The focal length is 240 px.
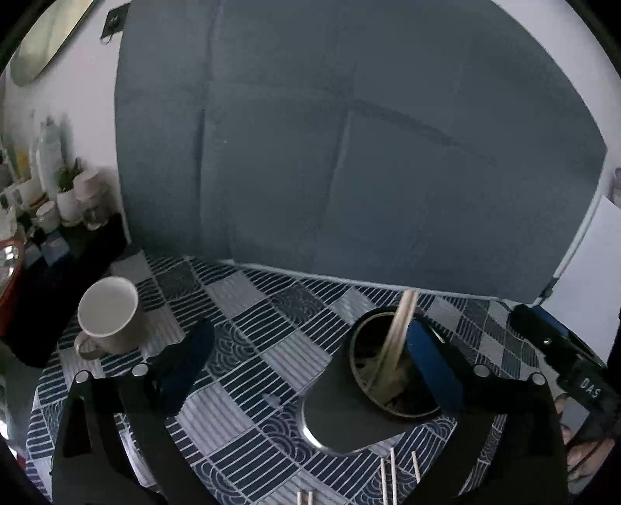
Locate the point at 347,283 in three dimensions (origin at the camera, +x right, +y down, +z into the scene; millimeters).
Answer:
(75, 59, 463)

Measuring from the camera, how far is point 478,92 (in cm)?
23.2

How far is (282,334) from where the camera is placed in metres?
0.342

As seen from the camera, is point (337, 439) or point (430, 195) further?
point (430, 195)

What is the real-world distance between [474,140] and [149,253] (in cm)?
62.0

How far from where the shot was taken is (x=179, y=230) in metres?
0.391

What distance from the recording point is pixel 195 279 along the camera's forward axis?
382mm

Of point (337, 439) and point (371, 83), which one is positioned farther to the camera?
point (371, 83)

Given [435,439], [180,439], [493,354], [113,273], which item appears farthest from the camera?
[493,354]

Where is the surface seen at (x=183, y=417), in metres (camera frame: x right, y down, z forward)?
(-0.151, 0.195, 0.205)

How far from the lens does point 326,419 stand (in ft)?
0.604

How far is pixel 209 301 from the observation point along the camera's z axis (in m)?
0.358

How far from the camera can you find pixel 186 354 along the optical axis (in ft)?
0.255

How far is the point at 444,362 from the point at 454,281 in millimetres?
484

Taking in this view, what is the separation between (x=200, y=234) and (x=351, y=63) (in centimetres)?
36.5

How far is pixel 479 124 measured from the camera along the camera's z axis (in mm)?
264

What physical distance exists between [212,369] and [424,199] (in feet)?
1.323

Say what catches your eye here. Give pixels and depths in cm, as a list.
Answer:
- grey folded backdrop (349, 155): 31.2 cm
- dark cylindrical holder (369, 403): 13.2 cm
- white mug (108, 315): 22.8 cm
